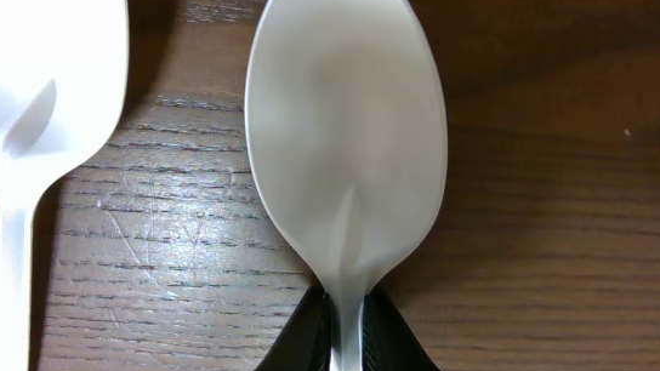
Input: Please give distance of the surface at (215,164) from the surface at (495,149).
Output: 2.4 in.
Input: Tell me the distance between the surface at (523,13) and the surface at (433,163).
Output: 1.3 in.
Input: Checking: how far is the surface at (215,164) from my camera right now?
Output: 3.4 in.
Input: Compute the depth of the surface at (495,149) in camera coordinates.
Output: 3.2 in.
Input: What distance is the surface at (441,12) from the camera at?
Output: 2.9 in.
